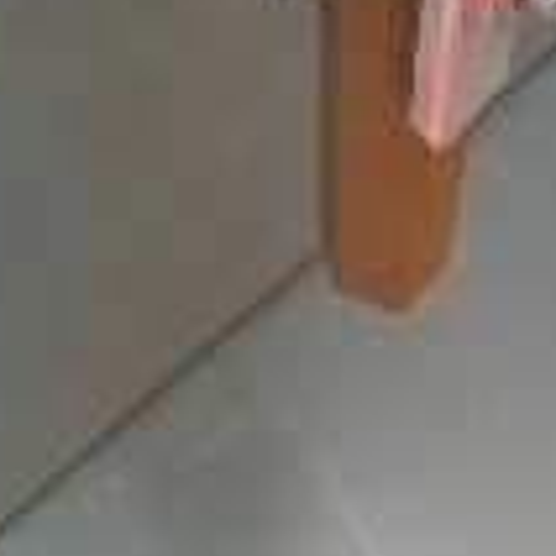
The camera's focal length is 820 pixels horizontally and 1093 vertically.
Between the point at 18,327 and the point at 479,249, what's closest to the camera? The point at 18,327, by the look of it.
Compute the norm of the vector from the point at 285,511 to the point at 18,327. I'd say 0.117 meters.
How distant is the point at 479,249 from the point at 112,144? That's roughly 0.175 meters.
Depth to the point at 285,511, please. It's about 0.337 meters away.
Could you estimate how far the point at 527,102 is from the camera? The camera is 0.411 meters from the point at 527,102.
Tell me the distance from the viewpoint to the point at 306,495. Close to 0.339 meters.
